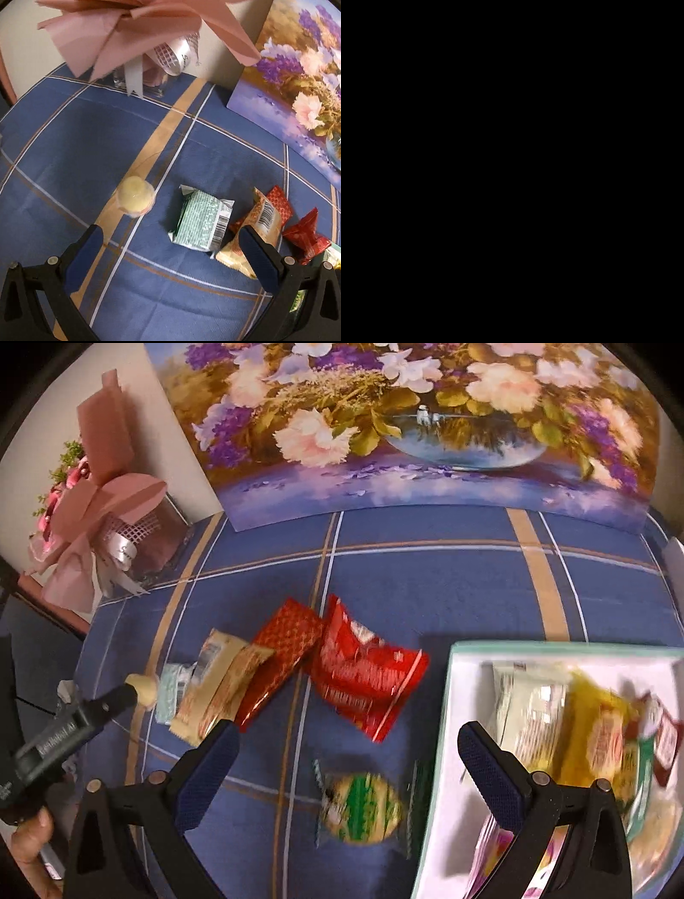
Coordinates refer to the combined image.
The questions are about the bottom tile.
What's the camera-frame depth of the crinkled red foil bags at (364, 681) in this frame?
14.8 centimetres.
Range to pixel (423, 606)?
20.7 centimetres.
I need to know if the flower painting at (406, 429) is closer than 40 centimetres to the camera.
Yes.
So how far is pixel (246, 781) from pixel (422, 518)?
30.2 centimetres.
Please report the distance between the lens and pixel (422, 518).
24.7 centimetres.
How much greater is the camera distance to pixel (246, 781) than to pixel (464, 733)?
9.0 centimetres.
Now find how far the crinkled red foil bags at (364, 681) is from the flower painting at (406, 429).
23.7 centimetres.
